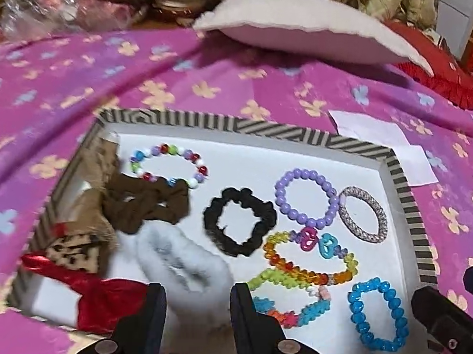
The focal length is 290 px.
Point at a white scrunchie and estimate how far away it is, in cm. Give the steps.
Location: (197, 280)
Edges: (150, 220), (226, 325)
Apparent size = sqrt((226 - 150)^2 + (325 - 220)^2) = 130 px
Real size: about 8.8 cm
Depth = focal length * real size / apparent size = 290 * 8.8 / 130 = 19.6 cm
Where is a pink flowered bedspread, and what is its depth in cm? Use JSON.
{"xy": [4, 117], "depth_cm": 36.4}
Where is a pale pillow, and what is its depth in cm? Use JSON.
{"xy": [287, 21], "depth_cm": 34.6}
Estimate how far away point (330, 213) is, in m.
0.257
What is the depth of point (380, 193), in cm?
28.0
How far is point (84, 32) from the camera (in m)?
0.600
